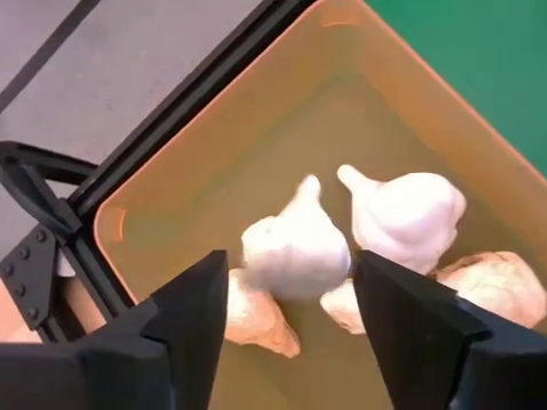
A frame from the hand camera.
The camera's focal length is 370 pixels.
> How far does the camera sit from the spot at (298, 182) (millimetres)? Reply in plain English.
239mm from the camera.
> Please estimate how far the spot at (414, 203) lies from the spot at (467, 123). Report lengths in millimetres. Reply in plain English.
The distance is about 46mm.
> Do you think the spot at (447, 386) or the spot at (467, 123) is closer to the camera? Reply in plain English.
The spot at (447, 386), I think.
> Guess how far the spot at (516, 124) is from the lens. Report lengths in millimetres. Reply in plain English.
I'd estimate 214mm.
